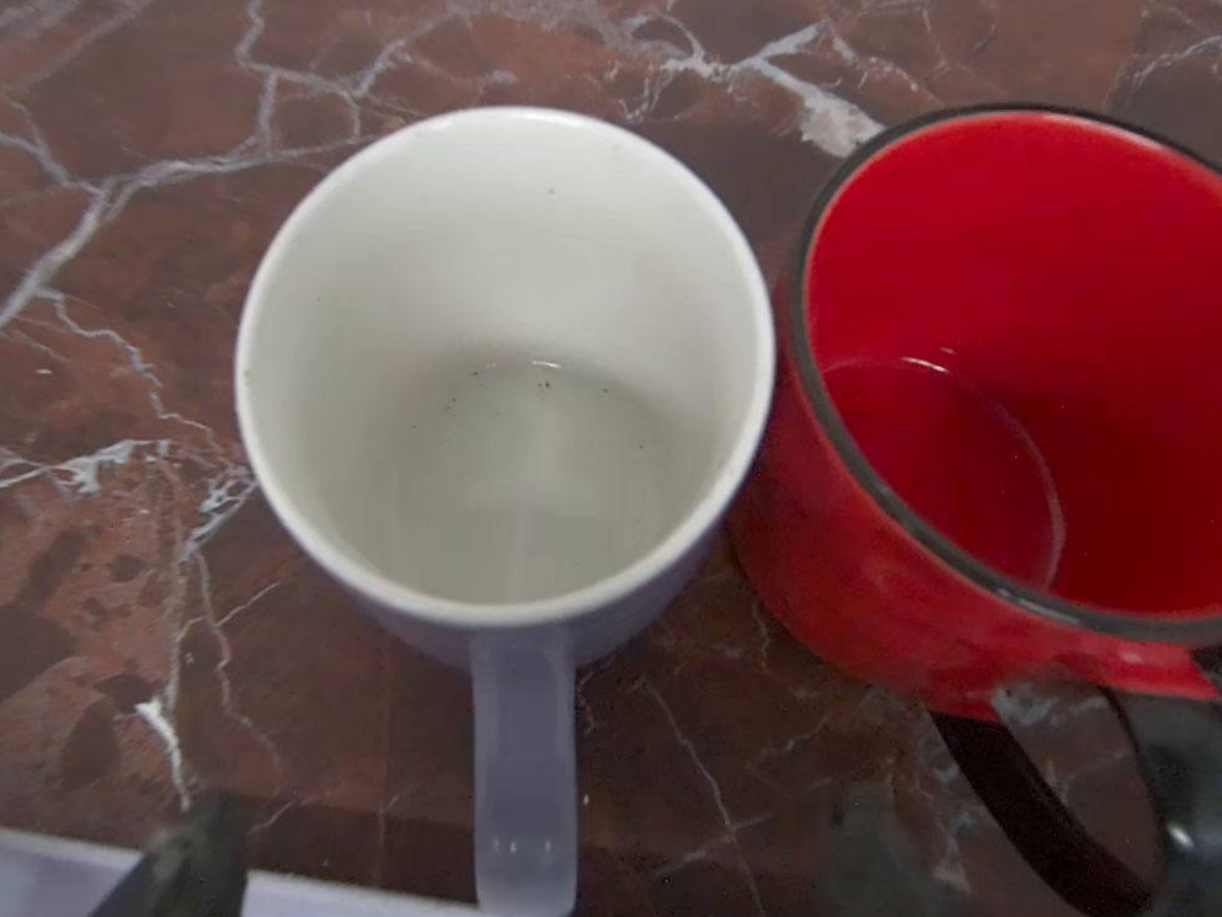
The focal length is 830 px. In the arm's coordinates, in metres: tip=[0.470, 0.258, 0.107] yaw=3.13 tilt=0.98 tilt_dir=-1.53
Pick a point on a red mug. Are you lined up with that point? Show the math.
Red mug: at (1067, 465)
Where the gripper would land if lowered straight down: (527, 837)
Error right in the picture ≈ 0.121 m
Error up in the picture ≈ 0.070 m
Picture right, in the arm's axes = (cos(yaw), sin(yaw)) = (cos(3.13), sin(3.13)) = (-1.000, 0.012)
Picture up, in the arm's axes = (-sin(yaw), cos(yaw)) = (-0.012, -1.000)
Move = error right * picture right + error up * picture up = 0.121 * (-1.000, 0.012) + 0.070 * (-0.012, -1.000) = (-0.122, -0.069) m
Target = tip + move = (0.470, 0.258) + (-0.122, -0.069) = (0.348, 0.189) m
Distance to move = sqrt((-0.122)^2 + (-0.069)^2) = 0.140 m
Lined up (within 0.02 m)? 0.140 >= 0.02, so no
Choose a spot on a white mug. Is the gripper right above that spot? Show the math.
White mug: at (501, 342)
Where the gripper would land if lowered straight down: (527, 837)
Error right in the picture ≈ -0.008 m
Error up in the picture ≈ 0.099 m
Picture right, in the arm's axes = (cos(yaw), sin(yaw)) = (cos(3.13), sin(3.13)) = (-1.000, 0.012)
Picture up, in the arm's axes = (-sin(yaw), cos(yaw)) = (-0.012, -1.000)
Move = error right * picture right + error up * picture up = -0.008 * (-1.000, 0.012) + 0.099 * (-0.012, -1.000) = (0.007, -0.099) m
Target = tip + move = (0.470, 0.258) + (0.007, -0.099) = (0.477, 0.159) m
Distance to move = sqrt(0.007^2 + (-0.099)^2) = 0.099 m
Lined up (within 0.02 m)? 0.099 >= 0.02, so no
